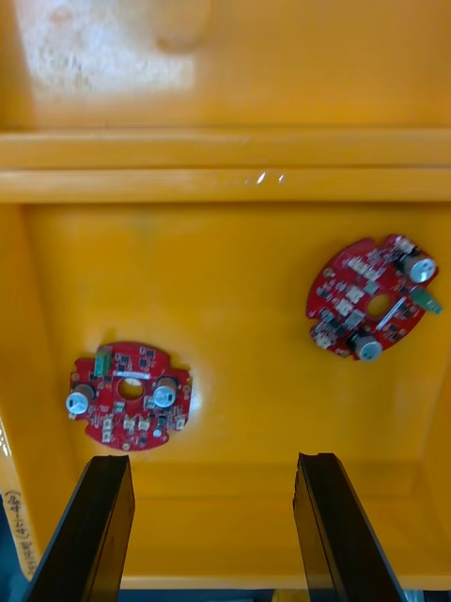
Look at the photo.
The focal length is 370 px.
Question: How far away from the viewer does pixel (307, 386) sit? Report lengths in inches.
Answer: 11.3 in.

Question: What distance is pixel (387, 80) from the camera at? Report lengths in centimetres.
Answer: 21.0 cm.

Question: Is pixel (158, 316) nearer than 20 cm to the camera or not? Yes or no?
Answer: No.

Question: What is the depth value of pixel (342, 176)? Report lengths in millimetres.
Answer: 169 mm.

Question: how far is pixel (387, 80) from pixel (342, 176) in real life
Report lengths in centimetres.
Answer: 9.0 cm.

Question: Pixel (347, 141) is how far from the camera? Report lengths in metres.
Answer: 0.163 m.

